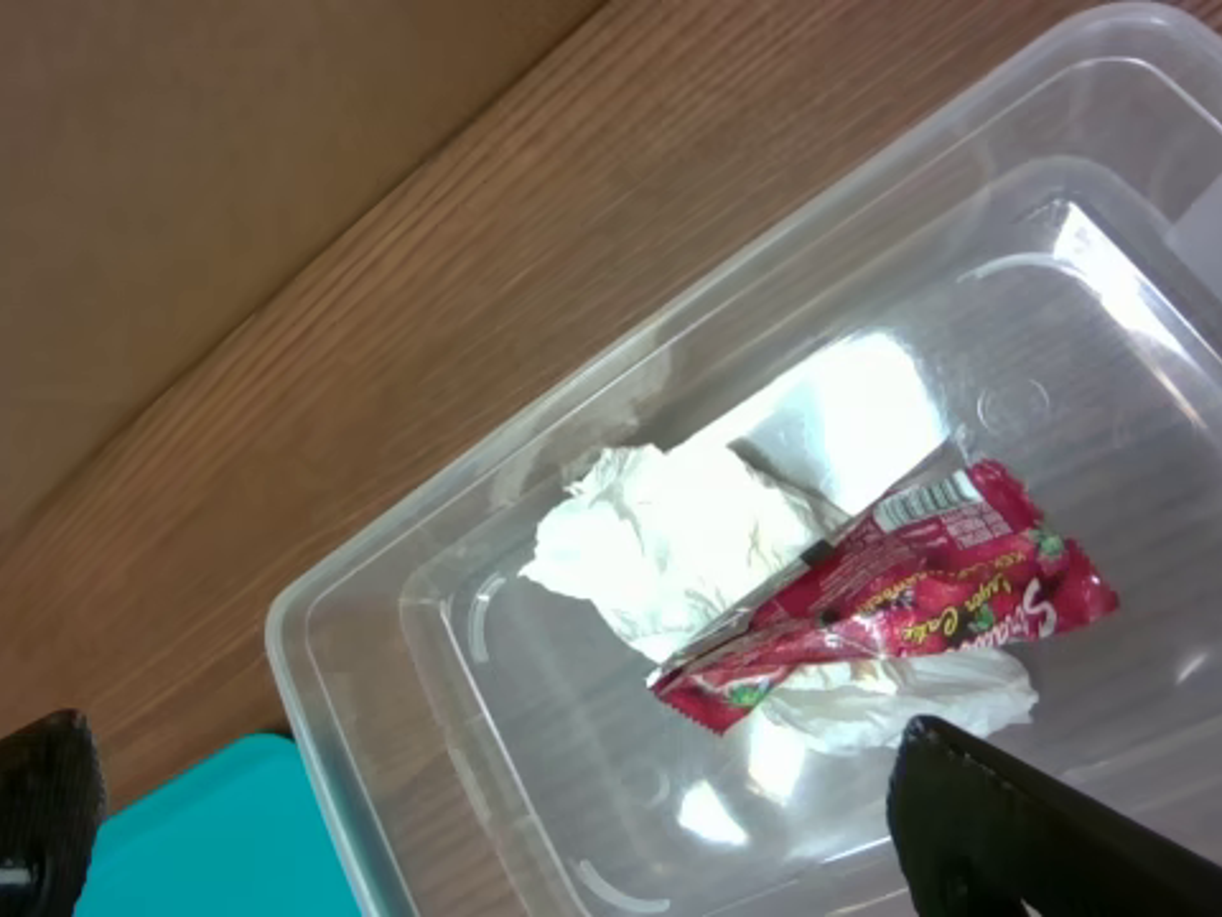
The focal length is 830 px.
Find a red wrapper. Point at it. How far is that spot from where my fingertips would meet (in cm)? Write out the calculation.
Where the fingertips would meet: at (489, 758), depth ≈ 9.5 cm
Red wrapper: at (948, 574), depth ≈ 24.8 cm
Ahead = object depth − fingertip depth = 24.8 − 9.5 = 15.3 cm
Right of the fingertips ≈ 13.8 cm
Down from the fingertips ≈ 0.1 cm
Total distance = √(ahead² + right² + down²) = √(15.3² + 13.8² + 0.1²) = 20.6 cm
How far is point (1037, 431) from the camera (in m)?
0.276
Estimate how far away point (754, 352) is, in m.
0.308
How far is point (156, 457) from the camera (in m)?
0.493
